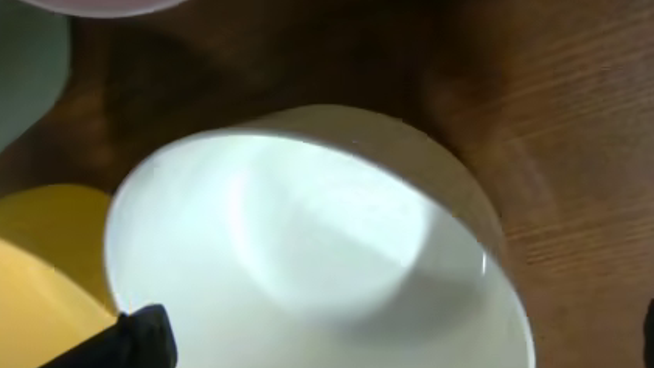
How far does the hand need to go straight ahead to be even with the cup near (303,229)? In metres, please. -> I'd say 0.076 m.
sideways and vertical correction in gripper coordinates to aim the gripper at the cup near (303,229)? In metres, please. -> Move the gripper 0.033 m left and 0.028 m down.
